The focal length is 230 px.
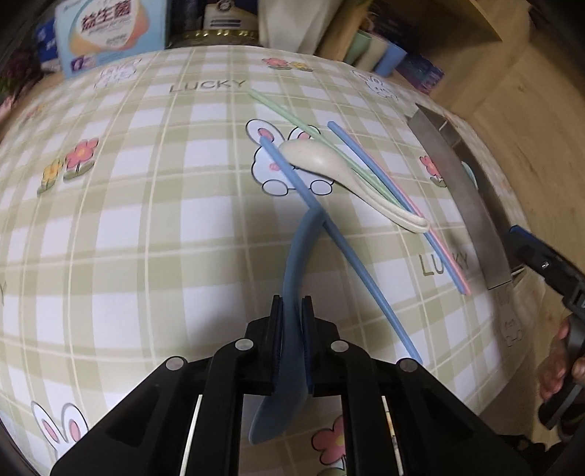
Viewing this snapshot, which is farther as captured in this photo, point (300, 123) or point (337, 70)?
point (337, 70)

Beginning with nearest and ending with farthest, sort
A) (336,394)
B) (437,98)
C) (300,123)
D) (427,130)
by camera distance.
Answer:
(336,394) < (300,123) < (427,130) < (437,98)

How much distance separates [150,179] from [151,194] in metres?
0.015

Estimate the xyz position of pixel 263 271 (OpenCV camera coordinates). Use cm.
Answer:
(-1.8, 2.0, 13.6)

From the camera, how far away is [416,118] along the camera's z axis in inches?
10.58

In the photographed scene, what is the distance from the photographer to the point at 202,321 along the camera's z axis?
0.114 meters

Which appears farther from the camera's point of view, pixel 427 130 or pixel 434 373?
pixel 427 130

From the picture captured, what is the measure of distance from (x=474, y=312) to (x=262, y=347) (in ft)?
0.745

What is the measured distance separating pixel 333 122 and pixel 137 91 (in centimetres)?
24.1

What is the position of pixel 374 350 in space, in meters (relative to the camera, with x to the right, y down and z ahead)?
(0.056, 0.075, 0.132)

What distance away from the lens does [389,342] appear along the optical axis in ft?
0.448

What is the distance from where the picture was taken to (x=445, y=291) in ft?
0.558

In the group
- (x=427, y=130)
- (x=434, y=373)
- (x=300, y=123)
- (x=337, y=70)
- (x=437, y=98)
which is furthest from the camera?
(x=437, y=98)

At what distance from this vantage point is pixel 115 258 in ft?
0.367

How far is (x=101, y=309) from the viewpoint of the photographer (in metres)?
0.096

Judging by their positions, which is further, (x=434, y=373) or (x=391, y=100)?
(x=391, y=100)

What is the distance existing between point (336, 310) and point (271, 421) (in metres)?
0.079

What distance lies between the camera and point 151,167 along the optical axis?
146 mm

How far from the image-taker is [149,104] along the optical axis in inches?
6.93

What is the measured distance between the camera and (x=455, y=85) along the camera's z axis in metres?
0.435

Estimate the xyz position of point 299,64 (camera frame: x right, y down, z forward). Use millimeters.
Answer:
(12, -287, 294)

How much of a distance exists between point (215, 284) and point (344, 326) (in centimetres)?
8.4
